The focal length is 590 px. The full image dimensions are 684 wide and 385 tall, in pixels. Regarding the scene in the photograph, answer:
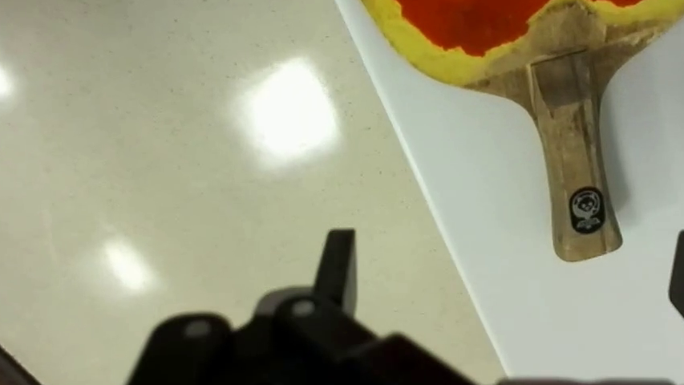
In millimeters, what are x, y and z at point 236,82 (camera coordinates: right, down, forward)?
(-209, -223, 1215)

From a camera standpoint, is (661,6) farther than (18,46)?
No

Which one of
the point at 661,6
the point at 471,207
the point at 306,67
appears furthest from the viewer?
the point at 306,67

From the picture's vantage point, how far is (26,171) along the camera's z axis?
4.447 ft

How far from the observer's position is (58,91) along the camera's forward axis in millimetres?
1253

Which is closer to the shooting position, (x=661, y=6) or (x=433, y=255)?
(x=661, y=6)

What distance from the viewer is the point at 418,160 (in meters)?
0.27

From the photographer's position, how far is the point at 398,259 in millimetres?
1417

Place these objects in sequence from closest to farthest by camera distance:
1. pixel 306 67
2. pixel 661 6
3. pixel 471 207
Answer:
pixel 661 6, pixel 471 207, pixel 306 67

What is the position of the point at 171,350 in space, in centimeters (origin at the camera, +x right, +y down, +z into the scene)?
(-2.9, 2.7, 10.5)

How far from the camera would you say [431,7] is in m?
0.23

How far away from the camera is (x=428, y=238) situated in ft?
4.55

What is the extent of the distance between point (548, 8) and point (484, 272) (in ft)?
0.45

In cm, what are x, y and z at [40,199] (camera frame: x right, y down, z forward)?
(-66.5, 1.5, 138.8)

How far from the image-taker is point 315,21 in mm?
1143

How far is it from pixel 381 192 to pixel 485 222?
1046 millimetres

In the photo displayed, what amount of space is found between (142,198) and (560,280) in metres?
1.20

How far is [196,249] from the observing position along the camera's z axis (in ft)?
4.67

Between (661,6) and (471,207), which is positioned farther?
(471,207)

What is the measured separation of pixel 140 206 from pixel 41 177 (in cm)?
21.3

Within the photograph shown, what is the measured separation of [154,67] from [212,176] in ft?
0.85

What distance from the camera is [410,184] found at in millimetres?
1315

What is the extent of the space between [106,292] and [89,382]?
13.04 inches
